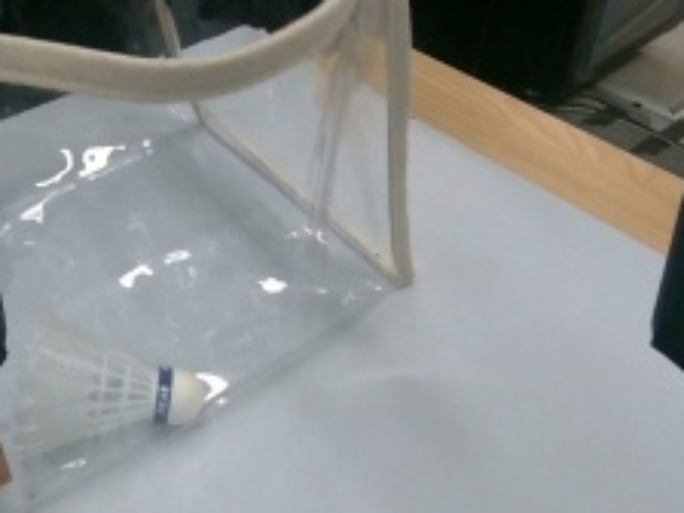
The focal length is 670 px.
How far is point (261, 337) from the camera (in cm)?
33.9
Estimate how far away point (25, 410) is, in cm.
31.4
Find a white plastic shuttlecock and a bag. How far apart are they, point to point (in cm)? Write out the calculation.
White plastic shuttlecock: pixel (93, 392), depth ≈ 32.0 cm
Bag: pixel (62, 10), depth ≈ 40.6 cm
Difference in the image plane ≈ 21.6 cm
Depth difference = 40.6 - 32.0 = 8.6 cm
Total distance = √(difference in the image plane² + depth difference²) = √(21.6² + 8.6²) = 23.2 cm
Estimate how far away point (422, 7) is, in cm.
158.3
